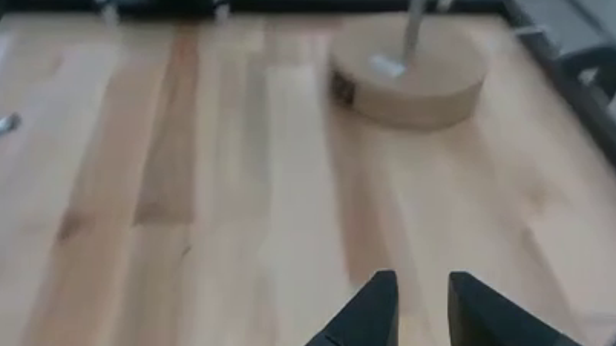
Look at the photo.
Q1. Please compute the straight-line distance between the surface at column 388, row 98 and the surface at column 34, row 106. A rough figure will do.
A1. About 28 cm.

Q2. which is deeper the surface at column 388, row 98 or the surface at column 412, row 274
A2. The surface at column 388, row 98.

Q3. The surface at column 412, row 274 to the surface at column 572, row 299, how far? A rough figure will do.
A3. About 10 cm.

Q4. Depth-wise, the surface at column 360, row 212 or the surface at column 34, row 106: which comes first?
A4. The surface at column 360, row 212.

